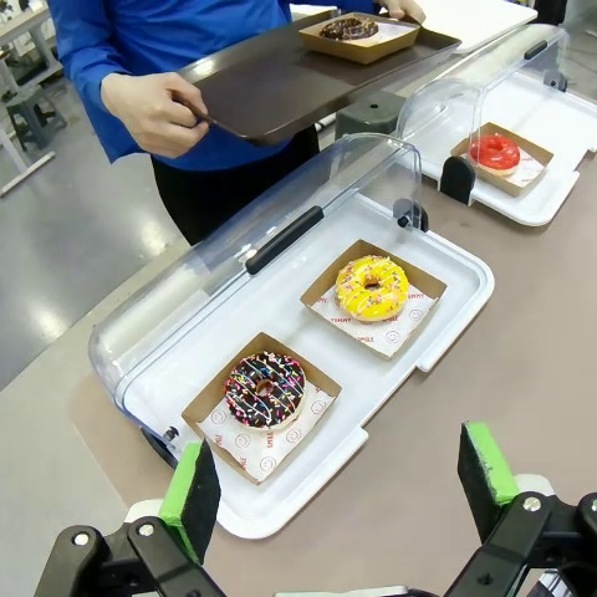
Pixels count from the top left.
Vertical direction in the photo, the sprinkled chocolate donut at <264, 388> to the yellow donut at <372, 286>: up.
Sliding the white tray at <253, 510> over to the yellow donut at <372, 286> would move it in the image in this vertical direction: up.
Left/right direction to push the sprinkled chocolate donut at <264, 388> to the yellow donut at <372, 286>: right.
